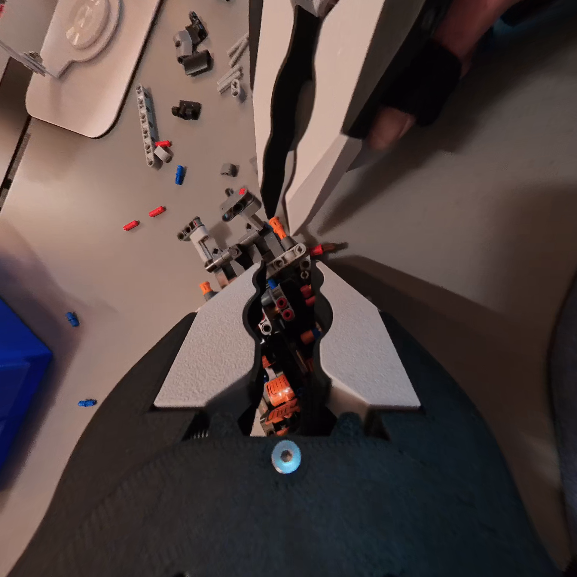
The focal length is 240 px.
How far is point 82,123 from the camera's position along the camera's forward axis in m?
0.260

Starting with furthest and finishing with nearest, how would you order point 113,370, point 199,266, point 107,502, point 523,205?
point 113,370 > point 199,266 > point 523,205 > point 107,502

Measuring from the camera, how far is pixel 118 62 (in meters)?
0.249

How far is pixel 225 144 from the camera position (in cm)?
20.5

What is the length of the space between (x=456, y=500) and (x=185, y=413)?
0.194 feet

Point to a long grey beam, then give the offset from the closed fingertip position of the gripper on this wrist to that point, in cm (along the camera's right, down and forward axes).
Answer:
[146,124], offset (-13.1, -13.5, 7.1)

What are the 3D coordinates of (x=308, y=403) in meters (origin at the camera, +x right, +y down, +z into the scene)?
(0.011, 0.062, 0.129)

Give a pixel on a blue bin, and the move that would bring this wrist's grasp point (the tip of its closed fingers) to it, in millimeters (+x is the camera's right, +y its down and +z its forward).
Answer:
[19,383], offset (-245, 102, 68)

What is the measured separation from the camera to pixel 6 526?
25.5 centimetres

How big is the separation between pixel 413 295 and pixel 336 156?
0.097 metres

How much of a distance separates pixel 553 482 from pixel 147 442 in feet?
0.633

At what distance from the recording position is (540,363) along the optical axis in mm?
130

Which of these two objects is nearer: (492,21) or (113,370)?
(492,21)

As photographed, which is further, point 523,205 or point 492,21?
point 523,205

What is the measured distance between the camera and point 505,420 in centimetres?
13.2

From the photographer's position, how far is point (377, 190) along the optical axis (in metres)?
0.163

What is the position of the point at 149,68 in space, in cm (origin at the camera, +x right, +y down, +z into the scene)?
(-13.7, -21.7, 23.9)

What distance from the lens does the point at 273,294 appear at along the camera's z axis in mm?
146

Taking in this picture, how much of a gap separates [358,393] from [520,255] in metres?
0.140
